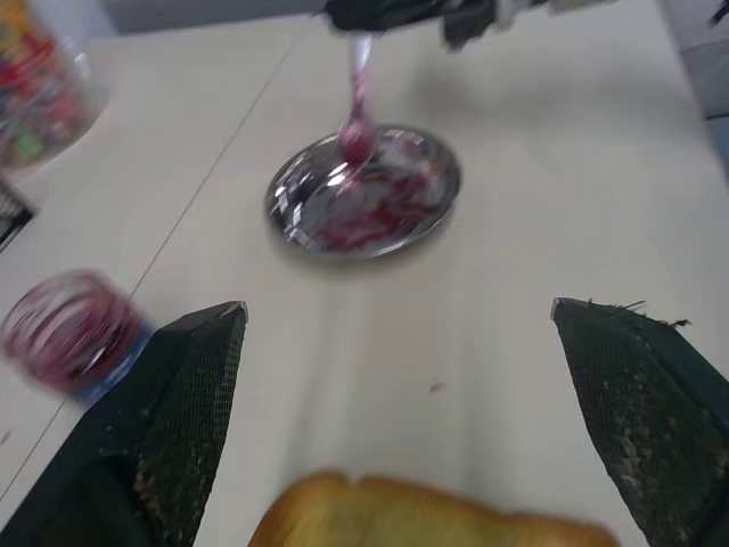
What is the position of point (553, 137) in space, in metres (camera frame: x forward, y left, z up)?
(0.343, -0.143, 0.106)

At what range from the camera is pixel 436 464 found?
0.211m

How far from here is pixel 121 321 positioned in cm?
22.1

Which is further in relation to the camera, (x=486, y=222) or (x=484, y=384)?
(x=486, y=222)

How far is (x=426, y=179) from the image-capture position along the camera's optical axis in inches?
12.74

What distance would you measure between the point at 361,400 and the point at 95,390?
132mm

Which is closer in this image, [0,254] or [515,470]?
[515,470]

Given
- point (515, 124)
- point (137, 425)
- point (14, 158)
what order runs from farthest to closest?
point (14, 158) > point (515, 124) > point (137, 425)

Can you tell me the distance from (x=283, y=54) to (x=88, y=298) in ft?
1.413

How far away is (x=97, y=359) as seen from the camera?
0.691 feet

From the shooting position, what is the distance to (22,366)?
19.9 centimetres

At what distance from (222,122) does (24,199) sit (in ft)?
0.652

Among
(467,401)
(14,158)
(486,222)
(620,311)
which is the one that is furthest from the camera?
(14,158)

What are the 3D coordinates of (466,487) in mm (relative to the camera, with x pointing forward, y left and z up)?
(202, -45, -95)

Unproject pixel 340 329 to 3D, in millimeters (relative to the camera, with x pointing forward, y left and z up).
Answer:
(271, 15, -33)

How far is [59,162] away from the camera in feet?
1.582

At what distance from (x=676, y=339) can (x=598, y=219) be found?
0.788 feet

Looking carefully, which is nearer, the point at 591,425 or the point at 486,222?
the point at 591,425

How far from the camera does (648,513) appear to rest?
0.233 feet

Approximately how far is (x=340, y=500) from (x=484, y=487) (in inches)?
2.54

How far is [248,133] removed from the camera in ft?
1.445

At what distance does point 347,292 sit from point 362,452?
4.02 inches

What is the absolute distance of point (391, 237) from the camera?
301 millimetres
